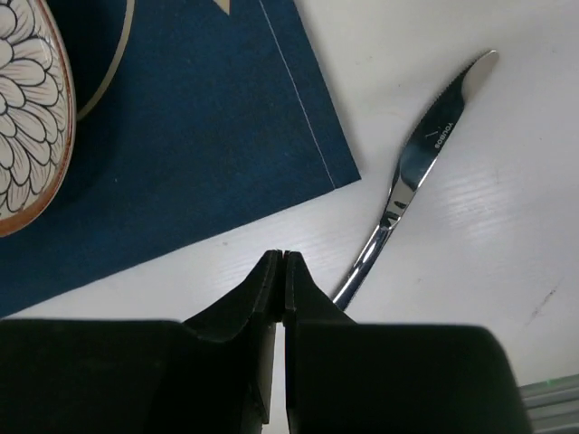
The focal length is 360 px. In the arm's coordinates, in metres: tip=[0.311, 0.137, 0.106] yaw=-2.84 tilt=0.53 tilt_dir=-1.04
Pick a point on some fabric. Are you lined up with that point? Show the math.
Fabric: at (212, 133)
Where the gripper would land: (308, 195)
Error right in the picture ≈ -0.062 m
Error up in the picture ≈ 0.040 m
Picture right, in the arm's axes = (cos(yaw), sin(yaw)) = (cos(-2.84), sin(-2.84)) = (-0.955, -0.297)
Picture up, in the arm's axes = (-sin(yaw), cos(yaw)) = (0.297, -0.955)
Move = error right · picture right + error up · picture up = -0.062 · (-0.955, -0.297) + 0.040 · (0.297, -0.955) = (0.071, -0.020) m
New position = tip + move = (0.311, 0.137) + (0.071, -0.020) = (0.382, 0.117) m
Length of the move = √(0.071² + (-0.020)²) = 0.074 m
Lined up (within 0.02 m)? 0.074 ≥ 0.02, so no
